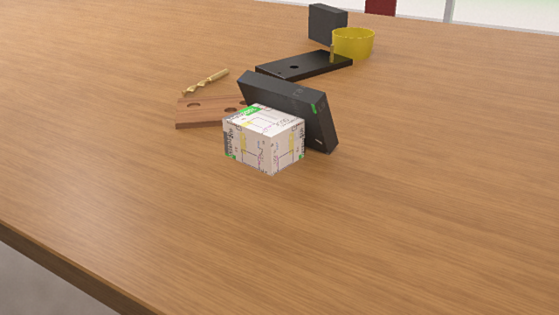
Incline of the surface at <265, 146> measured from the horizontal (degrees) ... 90
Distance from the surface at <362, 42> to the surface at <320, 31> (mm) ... 125
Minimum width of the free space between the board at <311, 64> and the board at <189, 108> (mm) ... 68
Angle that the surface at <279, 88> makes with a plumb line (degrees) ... 65
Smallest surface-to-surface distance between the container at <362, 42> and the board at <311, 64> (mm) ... 7
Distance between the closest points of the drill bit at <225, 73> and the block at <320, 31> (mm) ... 219
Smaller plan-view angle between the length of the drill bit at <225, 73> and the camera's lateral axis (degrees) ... 61
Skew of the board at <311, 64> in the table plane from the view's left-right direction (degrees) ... 38
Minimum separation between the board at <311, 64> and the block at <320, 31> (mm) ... 40
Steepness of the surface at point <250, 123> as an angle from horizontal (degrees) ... 1
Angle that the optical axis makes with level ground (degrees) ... 30
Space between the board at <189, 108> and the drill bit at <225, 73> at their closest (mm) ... 22
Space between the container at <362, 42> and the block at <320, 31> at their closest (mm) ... 6
